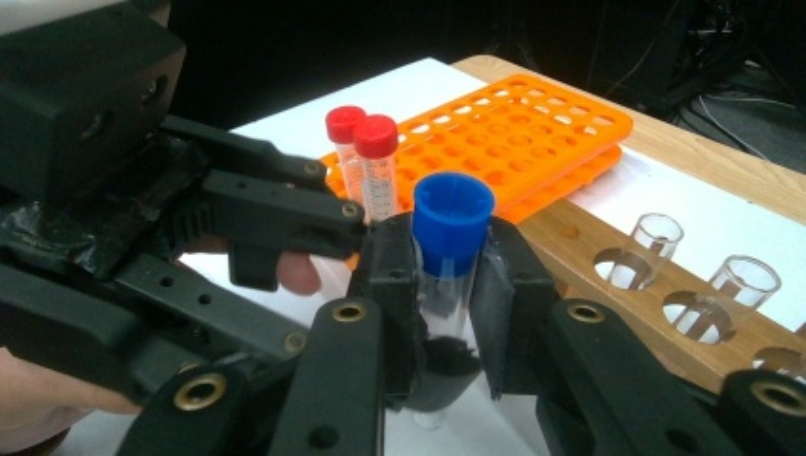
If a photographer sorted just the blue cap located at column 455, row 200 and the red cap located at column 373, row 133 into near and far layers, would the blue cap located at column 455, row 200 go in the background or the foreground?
The foreground.

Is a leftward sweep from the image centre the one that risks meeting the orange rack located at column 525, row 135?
No.

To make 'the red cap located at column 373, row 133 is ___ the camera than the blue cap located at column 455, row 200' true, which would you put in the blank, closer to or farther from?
Farther from.

